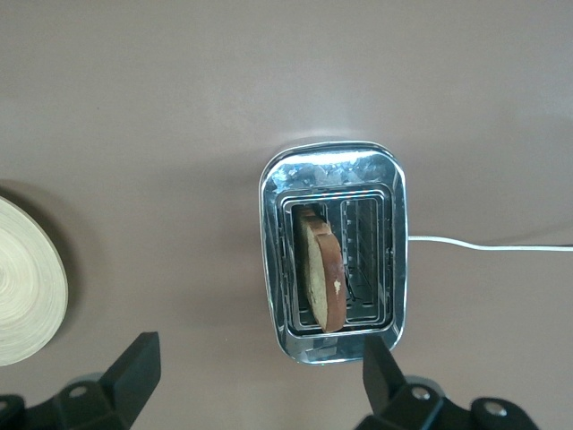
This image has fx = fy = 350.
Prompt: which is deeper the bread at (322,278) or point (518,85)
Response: point (518,85)

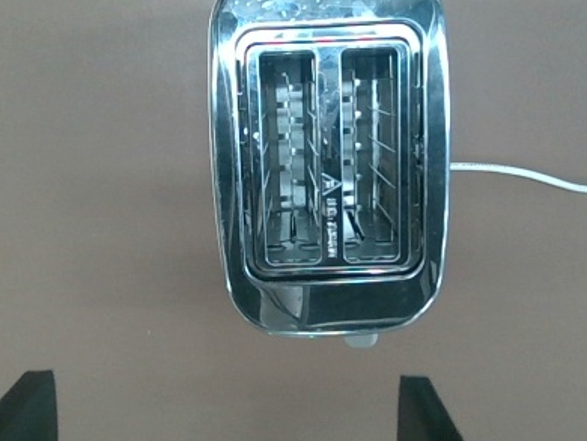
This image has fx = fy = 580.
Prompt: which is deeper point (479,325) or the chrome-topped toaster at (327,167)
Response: point (479,325)

